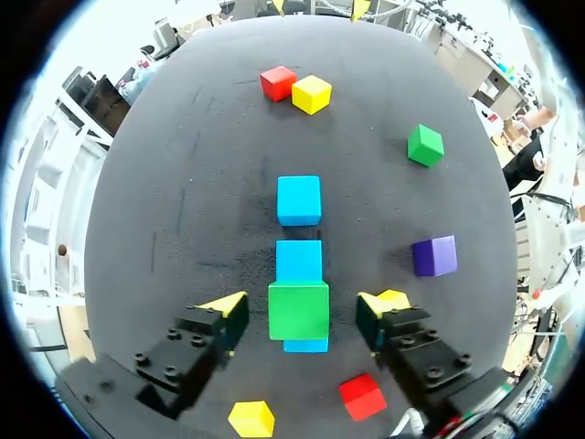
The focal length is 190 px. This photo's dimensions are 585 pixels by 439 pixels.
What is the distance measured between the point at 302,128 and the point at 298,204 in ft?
0.329

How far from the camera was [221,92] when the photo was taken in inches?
7.88

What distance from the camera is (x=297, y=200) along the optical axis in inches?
5.20

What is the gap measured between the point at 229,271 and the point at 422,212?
18.7 centimetres

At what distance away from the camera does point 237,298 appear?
0.323 feet

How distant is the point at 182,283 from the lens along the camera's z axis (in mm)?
145

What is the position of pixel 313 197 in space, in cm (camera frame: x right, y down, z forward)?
(0.8, -1.9, 13.3)

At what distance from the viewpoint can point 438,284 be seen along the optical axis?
0.148 m

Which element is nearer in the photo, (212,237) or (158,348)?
(158,348)

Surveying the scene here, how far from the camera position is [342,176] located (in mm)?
171

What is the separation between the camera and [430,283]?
14.8 centimetres

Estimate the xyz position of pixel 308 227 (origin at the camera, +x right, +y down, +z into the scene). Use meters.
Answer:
(0.006, 0.003, 0.159)

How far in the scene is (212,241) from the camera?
6.11 inches

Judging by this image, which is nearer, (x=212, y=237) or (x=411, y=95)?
(x=212, y=237)

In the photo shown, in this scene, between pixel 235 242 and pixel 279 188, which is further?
pixel 235 242

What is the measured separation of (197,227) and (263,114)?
139mm

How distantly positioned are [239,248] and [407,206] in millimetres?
159

